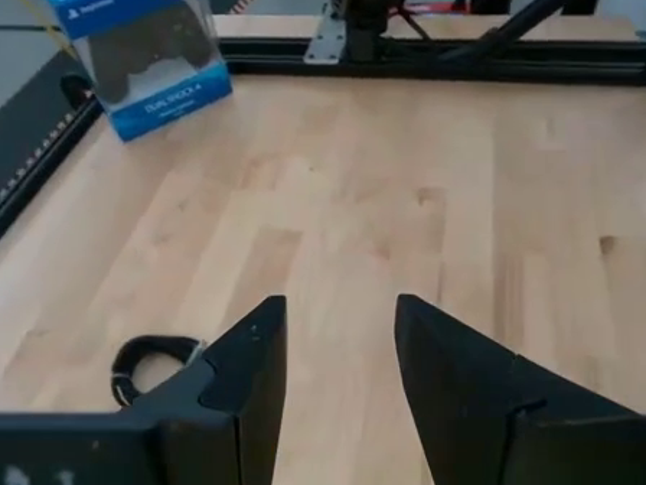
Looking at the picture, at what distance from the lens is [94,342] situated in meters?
0.418

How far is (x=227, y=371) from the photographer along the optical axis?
69mm

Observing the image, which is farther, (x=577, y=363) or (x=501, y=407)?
(x=577, y=363)

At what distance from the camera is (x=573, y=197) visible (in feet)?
1.590

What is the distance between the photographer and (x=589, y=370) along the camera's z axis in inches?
14.62

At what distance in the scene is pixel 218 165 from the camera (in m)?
0.561

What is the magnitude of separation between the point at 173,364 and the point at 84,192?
0.903 ft

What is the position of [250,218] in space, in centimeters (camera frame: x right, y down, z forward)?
(-7.9, -2.6, 50.1)

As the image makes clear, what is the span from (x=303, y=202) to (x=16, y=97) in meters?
2.386

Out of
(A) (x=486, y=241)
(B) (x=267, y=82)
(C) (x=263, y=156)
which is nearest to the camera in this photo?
(A) (x=486, y=241)

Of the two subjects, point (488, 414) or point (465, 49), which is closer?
point (488, 414)

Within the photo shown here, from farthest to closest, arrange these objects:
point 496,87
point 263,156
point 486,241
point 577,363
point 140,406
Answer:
point 496,87
point 263,156
point 486,241
point 577,363
point 140,406

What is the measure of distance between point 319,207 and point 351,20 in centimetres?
27.8

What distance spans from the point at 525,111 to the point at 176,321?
1.540 feet

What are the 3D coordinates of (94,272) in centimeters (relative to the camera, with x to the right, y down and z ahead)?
(-23.7, 3.1, 47.0)

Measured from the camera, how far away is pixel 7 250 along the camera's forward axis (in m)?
0.497

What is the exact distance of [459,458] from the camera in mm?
75

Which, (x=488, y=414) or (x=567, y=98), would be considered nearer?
(x=488, y=414)

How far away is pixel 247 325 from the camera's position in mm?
87

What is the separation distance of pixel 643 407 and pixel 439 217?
0.748ft

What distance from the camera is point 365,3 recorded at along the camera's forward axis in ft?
1.901

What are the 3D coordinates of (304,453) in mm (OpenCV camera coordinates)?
(-14, 157, 346)

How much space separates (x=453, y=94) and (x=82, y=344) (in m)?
0.519
